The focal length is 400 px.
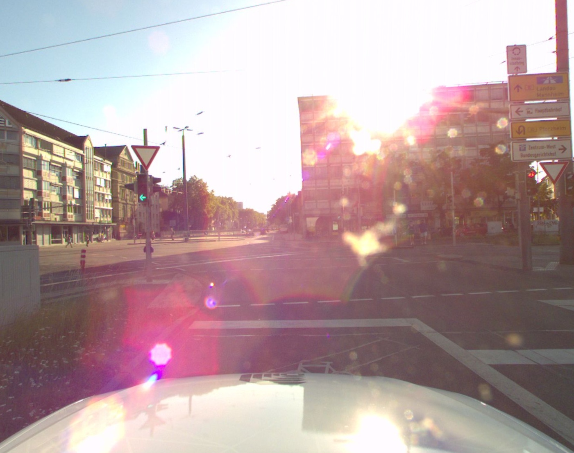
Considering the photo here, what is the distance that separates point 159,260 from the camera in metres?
19.9

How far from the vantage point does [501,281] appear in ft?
34.8

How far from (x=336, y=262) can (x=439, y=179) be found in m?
34.0

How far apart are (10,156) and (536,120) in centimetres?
5877

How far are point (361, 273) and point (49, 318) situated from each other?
9.88 meters

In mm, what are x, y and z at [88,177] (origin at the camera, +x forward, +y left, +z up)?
(70655, 36236, 8835)

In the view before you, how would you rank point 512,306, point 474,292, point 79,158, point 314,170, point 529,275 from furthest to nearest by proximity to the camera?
point 79,158 > point 314,170 > point 529,275 > point 474,292 > point 512,306

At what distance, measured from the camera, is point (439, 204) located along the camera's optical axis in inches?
1950

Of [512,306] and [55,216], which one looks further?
[55,216]

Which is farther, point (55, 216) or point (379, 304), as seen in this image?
point (55, 216)

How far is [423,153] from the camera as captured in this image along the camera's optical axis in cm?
5439

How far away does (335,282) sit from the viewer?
11.0m

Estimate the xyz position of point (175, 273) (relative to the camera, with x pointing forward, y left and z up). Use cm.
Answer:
(1351, 387, -161)

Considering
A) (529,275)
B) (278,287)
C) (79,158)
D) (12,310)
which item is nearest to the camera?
(12,310)

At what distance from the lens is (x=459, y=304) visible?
7664 mm

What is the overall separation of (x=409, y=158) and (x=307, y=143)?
13.9 m

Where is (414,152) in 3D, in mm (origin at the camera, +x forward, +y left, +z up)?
(54480, -17167, 9868)

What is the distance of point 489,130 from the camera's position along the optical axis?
2120 inches

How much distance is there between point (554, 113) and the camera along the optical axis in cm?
1295

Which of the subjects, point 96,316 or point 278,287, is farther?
point 278,287

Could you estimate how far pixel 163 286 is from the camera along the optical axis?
34.3ft

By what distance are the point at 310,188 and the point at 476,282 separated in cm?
4537

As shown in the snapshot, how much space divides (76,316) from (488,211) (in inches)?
2170
